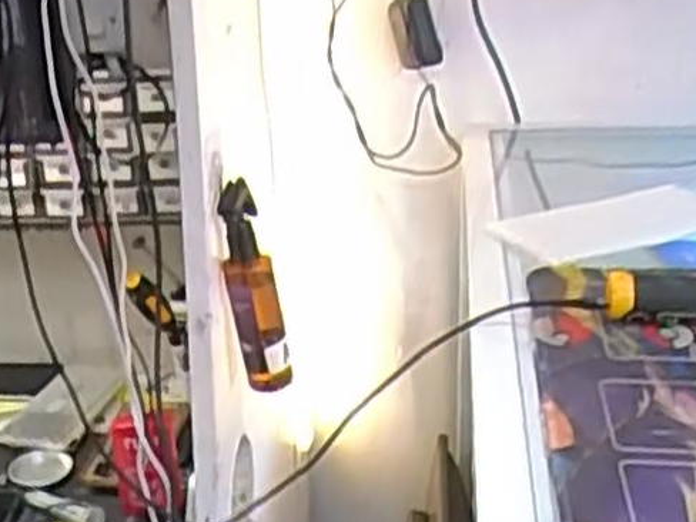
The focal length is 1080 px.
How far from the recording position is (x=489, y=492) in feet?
1.847

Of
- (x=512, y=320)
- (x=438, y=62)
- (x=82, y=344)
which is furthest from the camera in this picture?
(x=82, y=344)

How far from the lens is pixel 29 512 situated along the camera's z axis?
0.981 metres

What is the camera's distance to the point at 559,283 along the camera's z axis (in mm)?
754

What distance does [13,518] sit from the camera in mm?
978

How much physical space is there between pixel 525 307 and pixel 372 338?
576 mm

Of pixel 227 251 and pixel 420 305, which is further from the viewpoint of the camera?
pixel 420 305

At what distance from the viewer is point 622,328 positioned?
692mm

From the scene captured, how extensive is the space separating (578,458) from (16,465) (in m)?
0.667

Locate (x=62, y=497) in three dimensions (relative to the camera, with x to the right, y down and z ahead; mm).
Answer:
(-266, 220, 987)

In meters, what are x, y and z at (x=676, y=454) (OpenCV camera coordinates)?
(0.167, 0.099, 0.568)

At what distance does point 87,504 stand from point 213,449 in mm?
248

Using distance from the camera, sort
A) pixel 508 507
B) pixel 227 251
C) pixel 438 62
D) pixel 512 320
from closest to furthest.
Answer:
pixel 508 507 < pixel 512 320 < pixel 227 251 < pixel 438 62

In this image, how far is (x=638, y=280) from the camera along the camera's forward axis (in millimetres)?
703

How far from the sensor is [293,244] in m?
1.198

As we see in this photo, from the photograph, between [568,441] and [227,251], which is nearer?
[568,441]

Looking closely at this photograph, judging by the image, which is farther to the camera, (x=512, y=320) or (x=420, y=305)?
(x=420, y=305)

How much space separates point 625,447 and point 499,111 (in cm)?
63.8

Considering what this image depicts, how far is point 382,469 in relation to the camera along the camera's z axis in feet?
4.287

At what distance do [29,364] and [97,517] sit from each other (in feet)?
0.982

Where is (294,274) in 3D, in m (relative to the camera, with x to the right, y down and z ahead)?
(-0.061, 0.015, 1.230)

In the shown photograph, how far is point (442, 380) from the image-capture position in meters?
1.151

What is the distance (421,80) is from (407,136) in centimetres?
7.2
